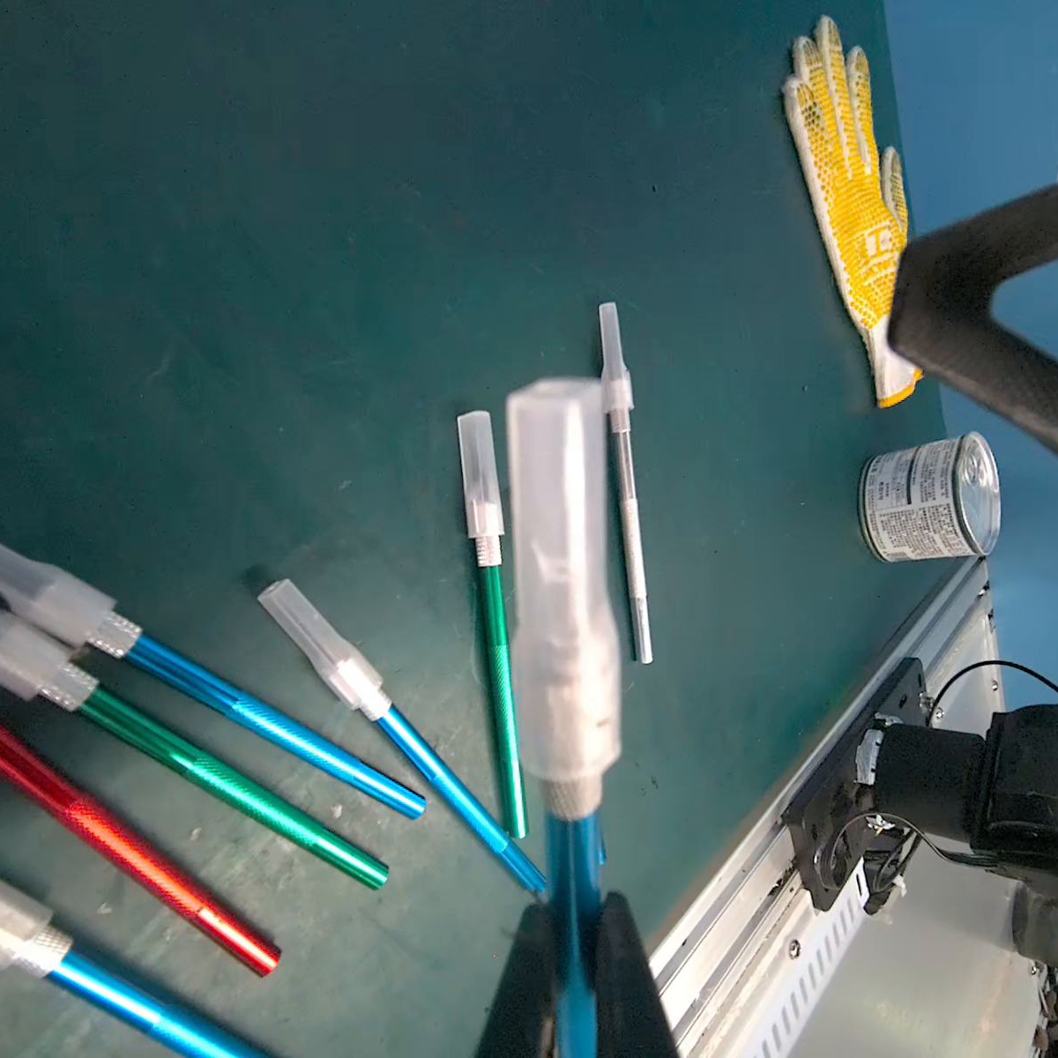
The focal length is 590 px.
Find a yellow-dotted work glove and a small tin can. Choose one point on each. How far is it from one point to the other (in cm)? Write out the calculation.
Yellow-dotted work glove: at (825, 93), depth ≈ 36.0 cm
Small tin can: at (931, 487), depth ≈ 37.1 cm
Gap across the image ≈ 23.4 cm
Depth gap = 37.1 - 36.0 = 1.1 cm
Straight-line distance = sqrt(gap across the image^2 + depth gap^2) = sqrt(23.4^2 + 1.1^2) = 23.4 cm
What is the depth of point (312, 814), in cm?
17.1
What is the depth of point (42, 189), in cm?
13.5
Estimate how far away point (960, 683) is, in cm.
51.8
